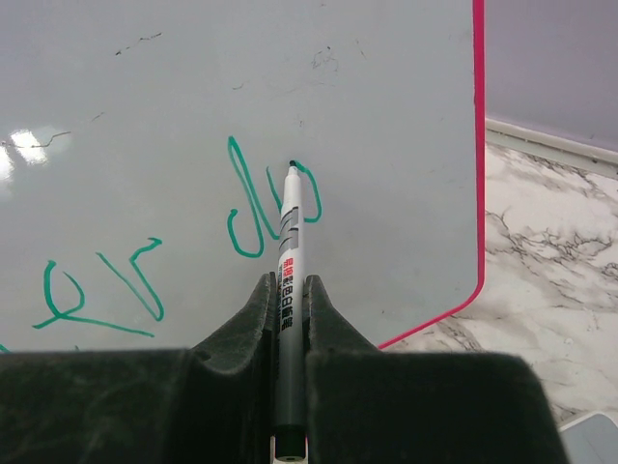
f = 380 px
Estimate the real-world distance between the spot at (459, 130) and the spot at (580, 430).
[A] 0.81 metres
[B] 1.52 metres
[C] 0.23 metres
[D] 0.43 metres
C
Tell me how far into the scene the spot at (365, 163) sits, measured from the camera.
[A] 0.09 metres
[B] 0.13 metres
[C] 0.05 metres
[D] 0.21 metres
D
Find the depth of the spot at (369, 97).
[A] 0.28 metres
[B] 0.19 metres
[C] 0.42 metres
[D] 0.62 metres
B
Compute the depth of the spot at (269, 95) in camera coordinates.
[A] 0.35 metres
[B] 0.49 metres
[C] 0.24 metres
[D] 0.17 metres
D
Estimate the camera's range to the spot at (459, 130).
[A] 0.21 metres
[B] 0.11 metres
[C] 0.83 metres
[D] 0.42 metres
A
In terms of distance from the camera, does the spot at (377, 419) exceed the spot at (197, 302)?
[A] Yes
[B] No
B
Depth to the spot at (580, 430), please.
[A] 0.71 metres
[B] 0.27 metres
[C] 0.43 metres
B
